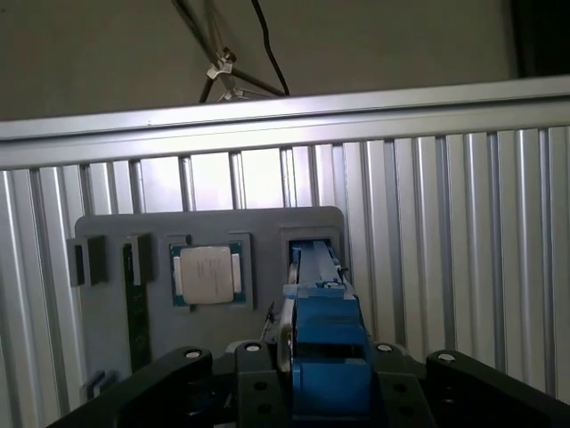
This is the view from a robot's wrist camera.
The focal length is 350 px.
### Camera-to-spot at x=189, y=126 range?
About 270 mm from the camera.

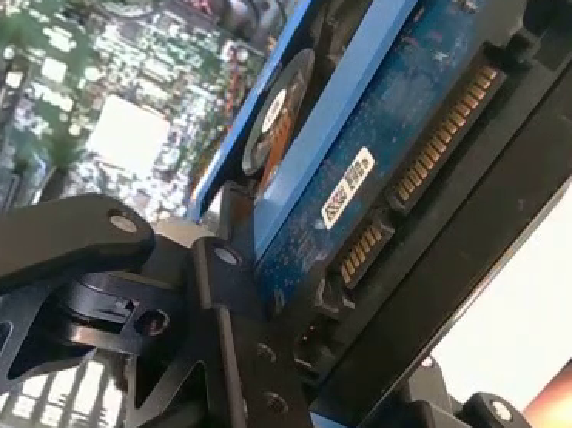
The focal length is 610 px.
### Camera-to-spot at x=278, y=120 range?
About 163 mm from the camera.

